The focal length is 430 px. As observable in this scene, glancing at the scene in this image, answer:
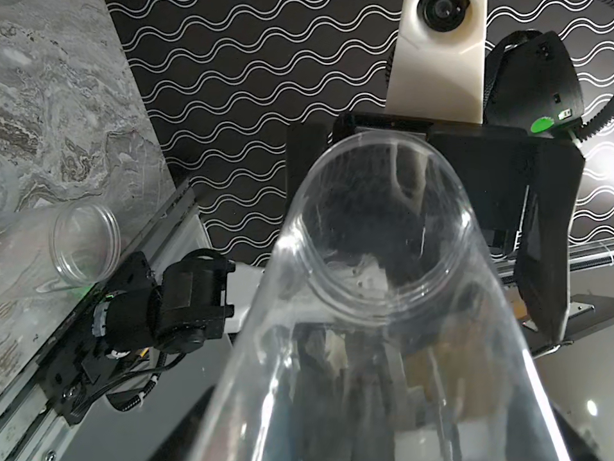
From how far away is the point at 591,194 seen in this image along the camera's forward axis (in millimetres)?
695

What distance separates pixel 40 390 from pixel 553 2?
2.539 feet

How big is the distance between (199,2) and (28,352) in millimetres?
478

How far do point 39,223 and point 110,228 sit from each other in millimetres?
136

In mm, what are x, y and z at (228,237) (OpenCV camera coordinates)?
(-136, 5, 837)

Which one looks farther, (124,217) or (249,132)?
(249,132)

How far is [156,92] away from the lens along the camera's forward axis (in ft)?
2.391

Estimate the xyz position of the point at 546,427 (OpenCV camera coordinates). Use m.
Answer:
(0.041, 0.031, 0.073)

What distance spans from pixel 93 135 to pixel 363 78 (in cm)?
38.4

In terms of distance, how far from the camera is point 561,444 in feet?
0.221

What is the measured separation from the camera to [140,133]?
2.247 feet

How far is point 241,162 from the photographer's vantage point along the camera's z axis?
2.515 ft

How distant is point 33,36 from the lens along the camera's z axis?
0.504m

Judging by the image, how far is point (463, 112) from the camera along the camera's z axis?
0.624ft

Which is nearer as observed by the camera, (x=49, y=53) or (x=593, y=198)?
(x=49, y=53)

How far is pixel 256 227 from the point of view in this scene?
0.821 meters

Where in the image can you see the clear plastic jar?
[369,435]

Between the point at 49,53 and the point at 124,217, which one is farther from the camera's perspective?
the point at 124,217
